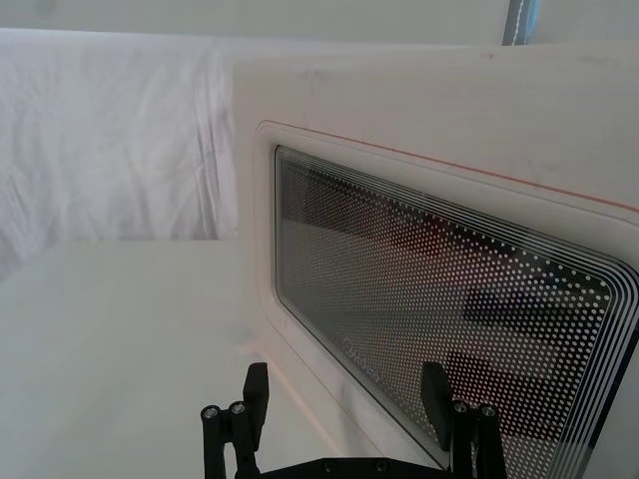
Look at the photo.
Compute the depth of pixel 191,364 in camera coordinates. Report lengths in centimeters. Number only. 35.9
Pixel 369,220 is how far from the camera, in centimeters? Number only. 20.5
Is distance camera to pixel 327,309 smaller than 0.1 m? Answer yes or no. No.
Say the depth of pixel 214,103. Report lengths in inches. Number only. 24.2
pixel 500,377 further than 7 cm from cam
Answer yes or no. Yes.
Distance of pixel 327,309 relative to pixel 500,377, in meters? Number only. 0.123
